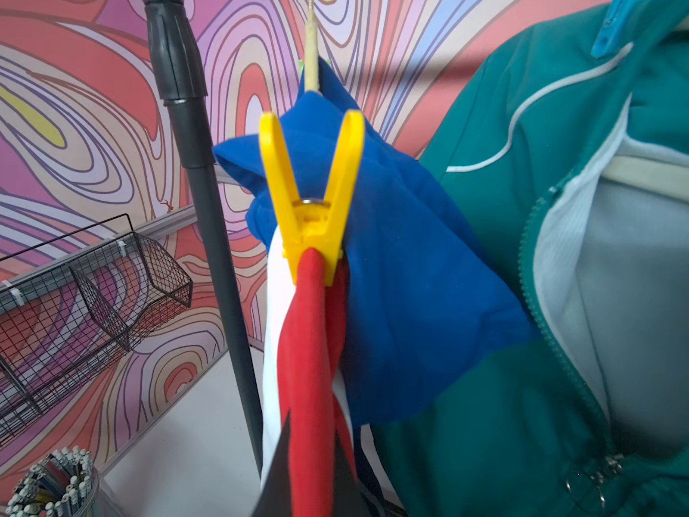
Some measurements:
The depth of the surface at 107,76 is 43.2 centimeters.
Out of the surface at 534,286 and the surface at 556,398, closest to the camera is the surface at 534,286.
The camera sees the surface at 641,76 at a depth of 15.2 centimeters.
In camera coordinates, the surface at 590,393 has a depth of 18.0 centimeters.
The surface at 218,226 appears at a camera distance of 24.0 centimeters.
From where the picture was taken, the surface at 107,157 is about 45.3 centimeters away.
